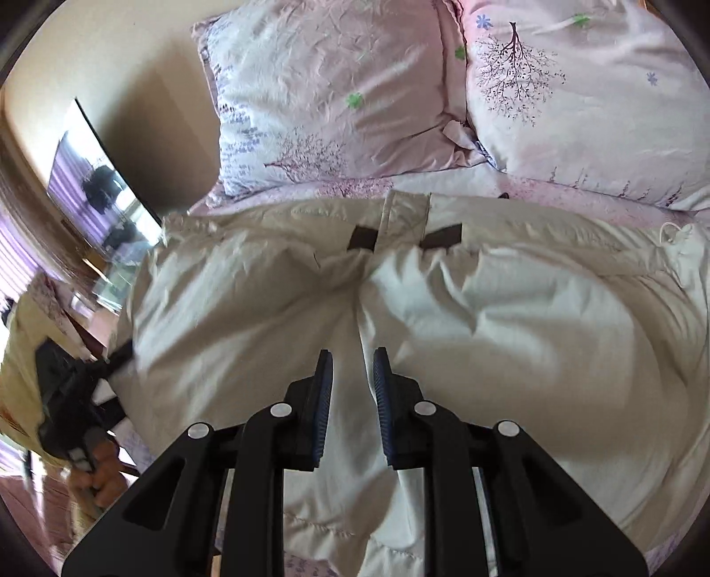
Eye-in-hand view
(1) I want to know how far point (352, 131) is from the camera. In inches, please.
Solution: About 14.5 inches.
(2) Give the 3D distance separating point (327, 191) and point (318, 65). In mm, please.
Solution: About 214 millimeters, straight-line.
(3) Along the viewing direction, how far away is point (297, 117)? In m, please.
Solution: Estimated at 0.380 meters.
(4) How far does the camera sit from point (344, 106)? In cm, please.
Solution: Close to 35.2 centimeters.
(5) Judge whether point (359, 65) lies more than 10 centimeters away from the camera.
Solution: yes
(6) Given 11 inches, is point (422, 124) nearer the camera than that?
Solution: no
